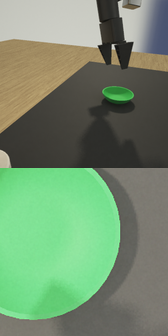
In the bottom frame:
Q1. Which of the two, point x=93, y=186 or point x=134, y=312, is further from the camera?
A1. point x=134, y=312

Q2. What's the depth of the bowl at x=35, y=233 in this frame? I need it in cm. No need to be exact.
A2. 28

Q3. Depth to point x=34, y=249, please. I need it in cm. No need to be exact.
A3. 28

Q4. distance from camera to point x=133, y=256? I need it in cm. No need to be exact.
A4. 30

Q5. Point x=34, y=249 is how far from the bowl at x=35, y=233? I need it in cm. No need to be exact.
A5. 1

